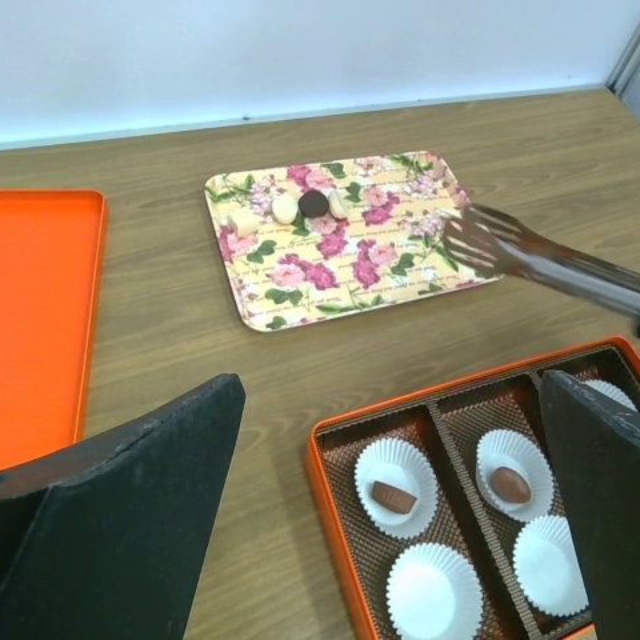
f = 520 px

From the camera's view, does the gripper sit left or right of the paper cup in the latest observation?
left
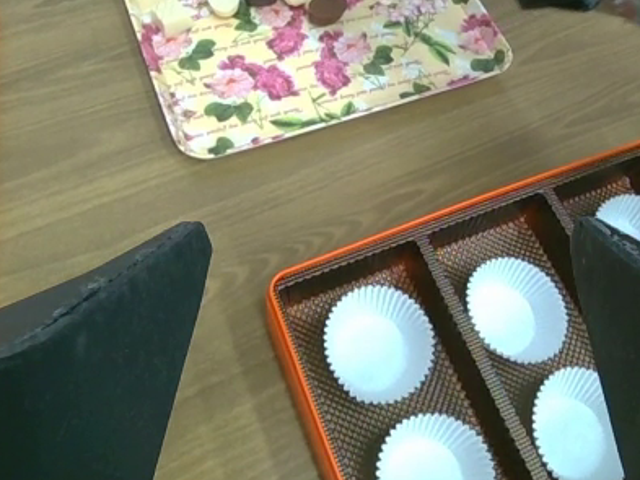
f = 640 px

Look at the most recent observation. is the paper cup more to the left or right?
right
